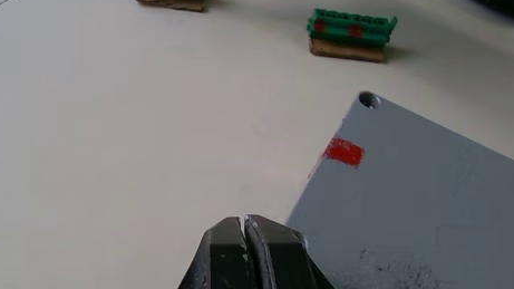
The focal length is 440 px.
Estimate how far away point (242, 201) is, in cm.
19.4
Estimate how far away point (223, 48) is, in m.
0.246
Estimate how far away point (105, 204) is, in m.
0.185
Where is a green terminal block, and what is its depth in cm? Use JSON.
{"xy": [339, 27], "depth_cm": 24.3}
